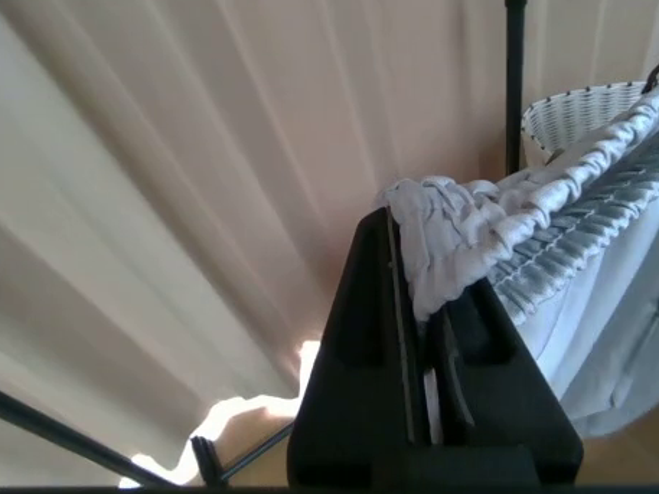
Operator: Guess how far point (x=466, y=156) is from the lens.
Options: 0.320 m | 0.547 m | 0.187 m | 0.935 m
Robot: 0.935 m
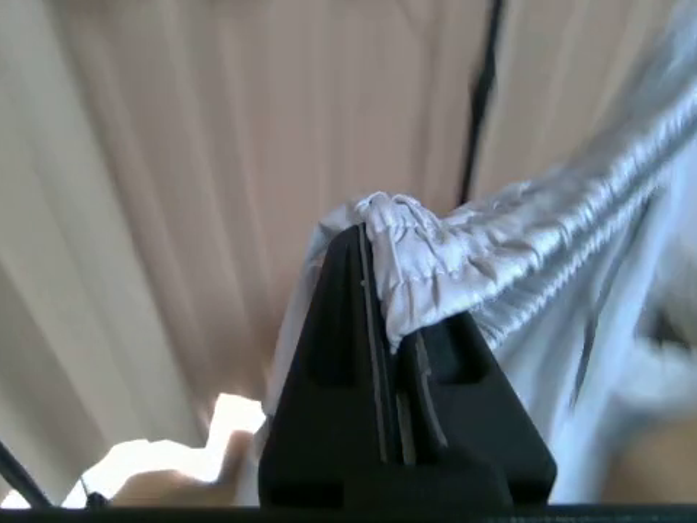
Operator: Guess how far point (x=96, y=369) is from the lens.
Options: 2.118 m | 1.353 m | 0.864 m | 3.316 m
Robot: 0.864 m
